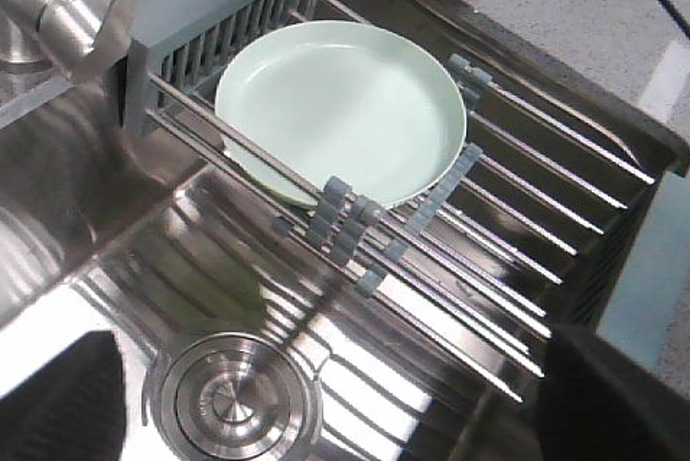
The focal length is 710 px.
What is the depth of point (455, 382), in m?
0.588
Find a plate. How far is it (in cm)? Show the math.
Pixel: (345, 100)
Edges: (257, 39), (446, 171)
Size in the image = sqrt((446 - 257)^2 + (171 - 39)^2) = 231 px
Actual size: about 18.0 cm
Depth = focal length * actual size / size in the image = 710 * 18.0 / 231 = 55.3 cm
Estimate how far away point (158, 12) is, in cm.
47.8
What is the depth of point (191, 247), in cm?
60.2
